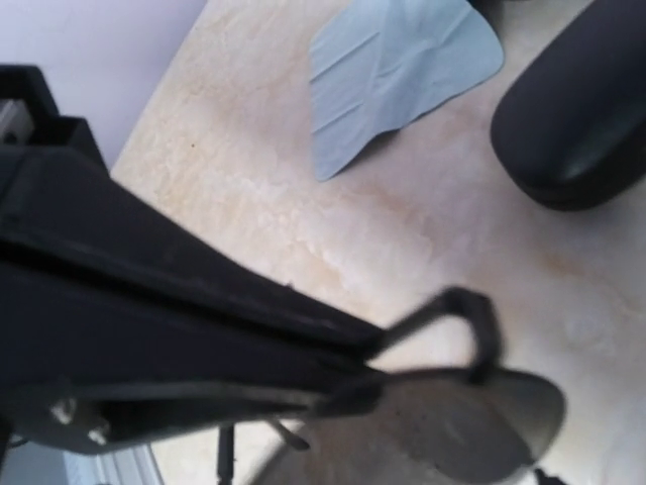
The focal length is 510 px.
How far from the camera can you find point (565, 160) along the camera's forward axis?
161 mm

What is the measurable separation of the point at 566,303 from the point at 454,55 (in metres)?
0.146

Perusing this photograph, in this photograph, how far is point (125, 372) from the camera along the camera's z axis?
0.259 feet

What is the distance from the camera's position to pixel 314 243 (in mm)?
289

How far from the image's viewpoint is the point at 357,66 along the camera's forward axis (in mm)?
315

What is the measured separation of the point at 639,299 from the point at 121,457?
1.207ft

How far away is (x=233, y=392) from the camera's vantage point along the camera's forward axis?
9.1 cm

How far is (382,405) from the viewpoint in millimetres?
90

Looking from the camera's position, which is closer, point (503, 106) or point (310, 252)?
point (503, 106)

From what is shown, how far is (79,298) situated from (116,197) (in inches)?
0.85

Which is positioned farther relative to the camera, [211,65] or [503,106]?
[211,65]

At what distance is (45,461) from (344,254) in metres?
0.434

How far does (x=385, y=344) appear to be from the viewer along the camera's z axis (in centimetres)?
9.8

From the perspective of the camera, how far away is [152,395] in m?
0.086

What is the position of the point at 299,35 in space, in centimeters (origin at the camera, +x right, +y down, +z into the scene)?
(-1.5, -16.3, 38.8)

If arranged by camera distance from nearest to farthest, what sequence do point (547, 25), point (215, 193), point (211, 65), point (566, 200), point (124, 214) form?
1. point (124, 214)
2. point (566, 200)
3. point (547, 25)
4. point (215, 193)
5. point (211, 65)

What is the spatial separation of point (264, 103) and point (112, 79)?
32.5 centimetres

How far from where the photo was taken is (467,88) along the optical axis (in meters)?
0.243

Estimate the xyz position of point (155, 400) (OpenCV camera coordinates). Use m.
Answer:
(-0.038, 0.037, 0.114)

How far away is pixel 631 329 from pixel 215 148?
348 mm

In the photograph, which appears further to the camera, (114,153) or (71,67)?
(114,153)

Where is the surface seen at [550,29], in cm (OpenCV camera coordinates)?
(10.9, -9.9, 21.8)

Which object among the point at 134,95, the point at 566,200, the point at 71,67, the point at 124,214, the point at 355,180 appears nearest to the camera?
the point at 124,214
